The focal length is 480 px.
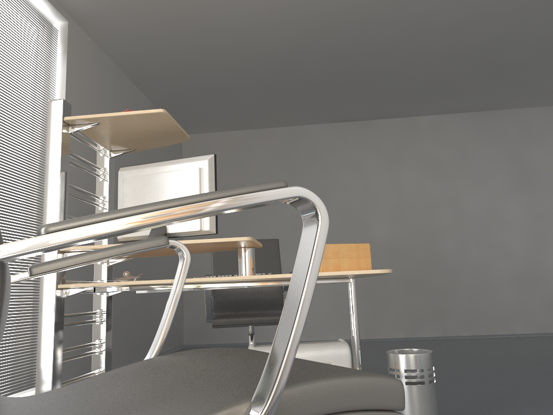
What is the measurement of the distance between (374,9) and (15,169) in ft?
10.1

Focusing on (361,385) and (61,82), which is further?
(61,82)

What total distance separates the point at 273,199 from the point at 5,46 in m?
3.41

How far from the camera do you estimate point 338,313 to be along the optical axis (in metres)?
6.31

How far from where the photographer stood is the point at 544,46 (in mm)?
4819

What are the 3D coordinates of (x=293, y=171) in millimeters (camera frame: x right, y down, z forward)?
(238, -510, 6706)

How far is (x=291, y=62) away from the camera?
16.2 ft

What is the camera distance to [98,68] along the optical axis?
443 cm

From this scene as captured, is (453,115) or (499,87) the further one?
(453,115)

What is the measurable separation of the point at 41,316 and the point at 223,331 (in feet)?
15.1

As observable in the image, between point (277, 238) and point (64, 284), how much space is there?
4.65 metres

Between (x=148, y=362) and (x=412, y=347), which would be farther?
(x=412, y=347)

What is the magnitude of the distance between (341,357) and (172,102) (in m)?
4.49

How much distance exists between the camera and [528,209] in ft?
20.6

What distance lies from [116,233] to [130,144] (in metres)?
2.17

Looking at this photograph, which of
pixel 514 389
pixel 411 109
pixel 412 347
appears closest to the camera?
pixel 514 389

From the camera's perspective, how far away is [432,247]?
20.7 ft

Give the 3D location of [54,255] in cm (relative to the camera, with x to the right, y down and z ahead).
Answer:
(-95, 20, 205)

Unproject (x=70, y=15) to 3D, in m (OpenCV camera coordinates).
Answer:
(-1.71, -1.59, 3.96)

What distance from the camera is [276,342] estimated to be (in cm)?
56

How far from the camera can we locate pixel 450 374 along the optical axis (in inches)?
142

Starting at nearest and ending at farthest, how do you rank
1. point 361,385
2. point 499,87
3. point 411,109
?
point 361,385, point 499,87, point 411,109

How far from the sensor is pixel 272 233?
21.6ft
